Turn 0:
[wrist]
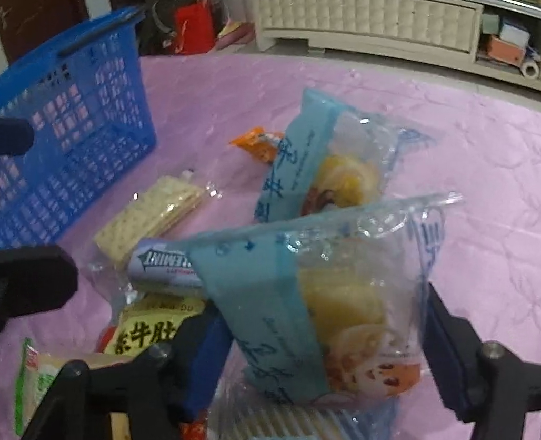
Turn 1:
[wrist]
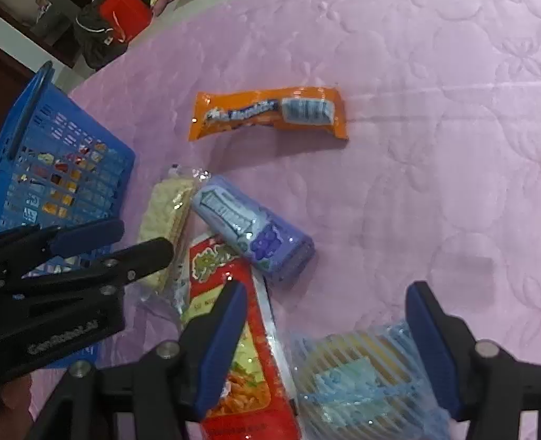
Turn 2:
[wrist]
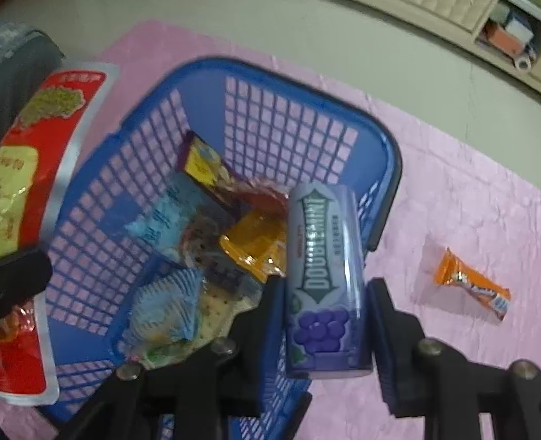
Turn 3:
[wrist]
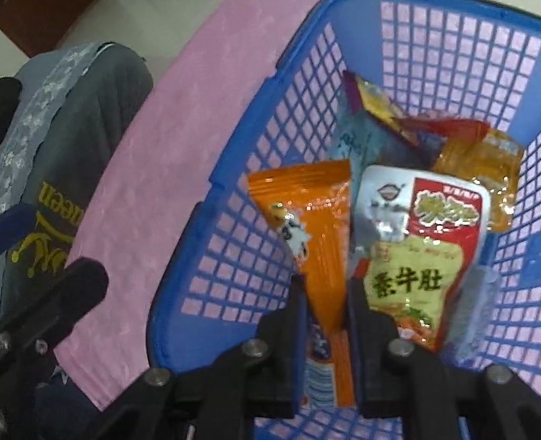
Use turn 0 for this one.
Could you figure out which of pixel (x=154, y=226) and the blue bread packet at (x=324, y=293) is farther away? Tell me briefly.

Pixel (x=154, y=226) is further away.

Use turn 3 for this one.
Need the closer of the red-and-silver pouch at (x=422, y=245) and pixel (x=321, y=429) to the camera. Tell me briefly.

That's pixel (x=321, y=429).

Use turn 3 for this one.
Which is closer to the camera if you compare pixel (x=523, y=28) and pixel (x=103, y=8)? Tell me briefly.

Pixel (x=523, y=28), by the look of it.

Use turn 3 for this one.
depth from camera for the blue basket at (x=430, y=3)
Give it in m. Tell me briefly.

Roughly 0.139 m from the viewpoint.

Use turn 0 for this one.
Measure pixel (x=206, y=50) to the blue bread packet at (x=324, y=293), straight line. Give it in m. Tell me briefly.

The distance is about 1.960 m.

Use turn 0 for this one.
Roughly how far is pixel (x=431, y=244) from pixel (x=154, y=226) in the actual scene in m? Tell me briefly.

Close to 0.179 m.

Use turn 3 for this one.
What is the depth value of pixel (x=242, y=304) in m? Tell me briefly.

0.175 m from the camera.

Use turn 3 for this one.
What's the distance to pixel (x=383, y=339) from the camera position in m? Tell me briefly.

It's 0.078 m away.

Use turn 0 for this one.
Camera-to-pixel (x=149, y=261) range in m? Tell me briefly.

Roughly 0.168 m from the viewpoint.

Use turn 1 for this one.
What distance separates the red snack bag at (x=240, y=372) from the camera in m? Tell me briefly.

0.152 m.

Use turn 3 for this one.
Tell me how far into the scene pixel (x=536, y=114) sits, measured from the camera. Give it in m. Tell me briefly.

Estimated at 0.143 m.

